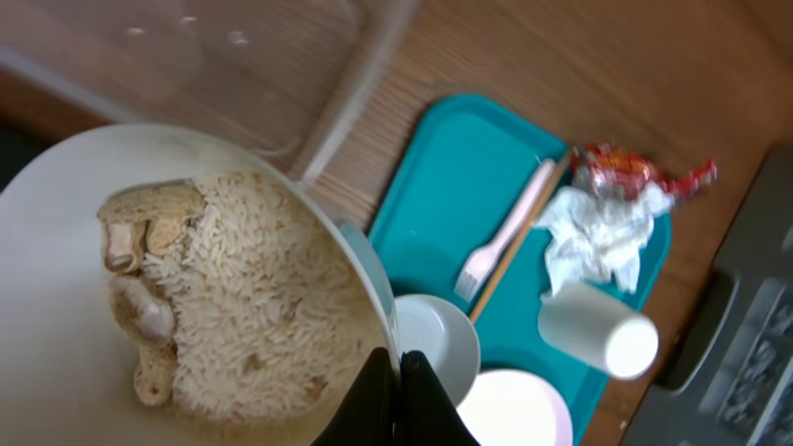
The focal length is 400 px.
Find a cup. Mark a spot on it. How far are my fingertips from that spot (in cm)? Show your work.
Where the fingertips would meet: pixel (393, 366), depth ≈ 9.5 cm
Cup: pixel (590, 326), depth ≈ 35.3 cm
Ahead = object depth − fingertip depth = 35.3 − 9.5 = 25.8 cm
Right of the fingertips ≈ 17.1 cm
Down from the fingertips ≈ 5.6 cm
Straight-line distance = √(ahead² + right² + down²) = √(25.8² + 17.1² + 5.6²) = 31.5 cm
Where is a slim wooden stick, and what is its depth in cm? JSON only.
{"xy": [554, 179], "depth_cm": 37.9}
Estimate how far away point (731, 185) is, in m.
0.46
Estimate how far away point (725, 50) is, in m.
0.43
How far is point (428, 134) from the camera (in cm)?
35.1
